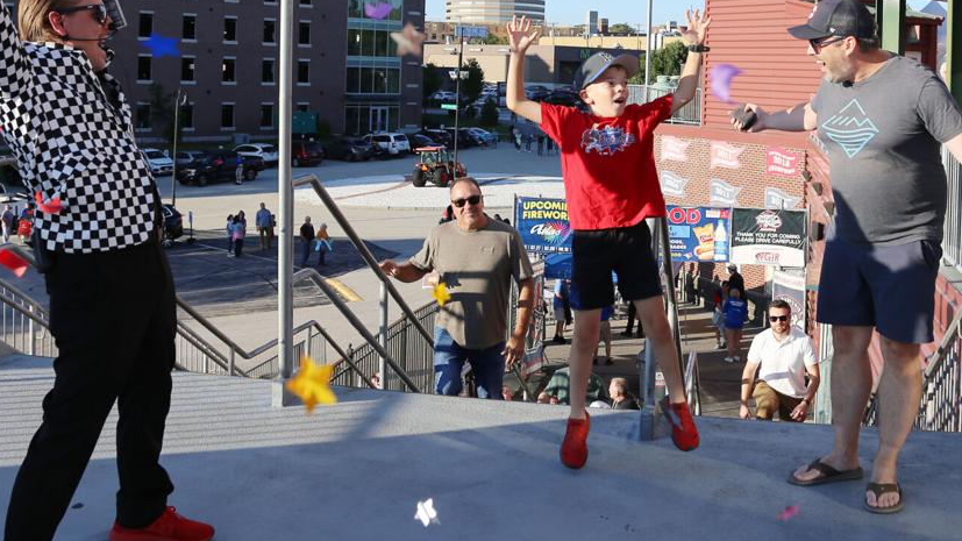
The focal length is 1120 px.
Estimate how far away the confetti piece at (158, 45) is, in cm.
651.0
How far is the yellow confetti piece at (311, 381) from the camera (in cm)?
501.6
